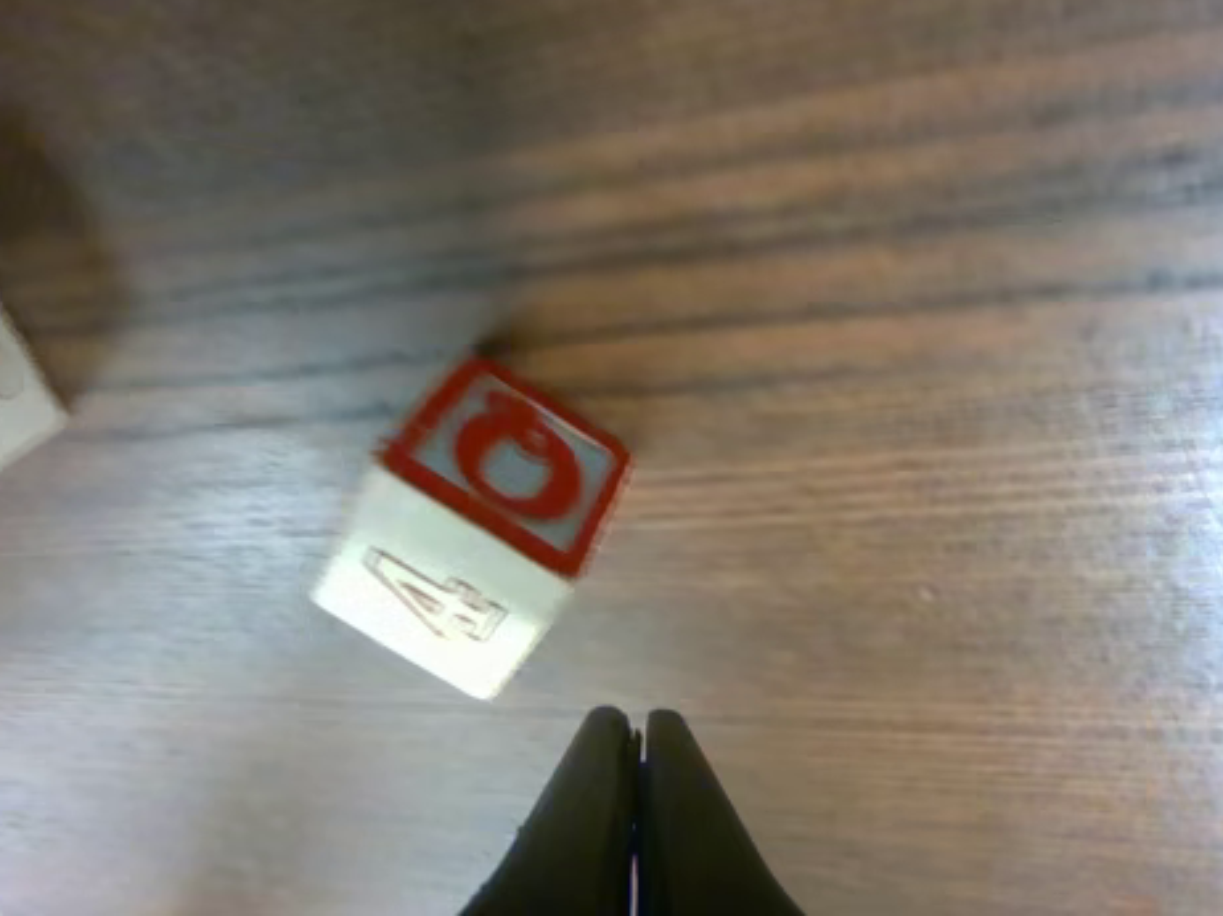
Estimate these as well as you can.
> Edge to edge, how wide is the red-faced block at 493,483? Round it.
0.03 m
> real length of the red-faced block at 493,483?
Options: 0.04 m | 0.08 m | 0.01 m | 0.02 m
0.04 m
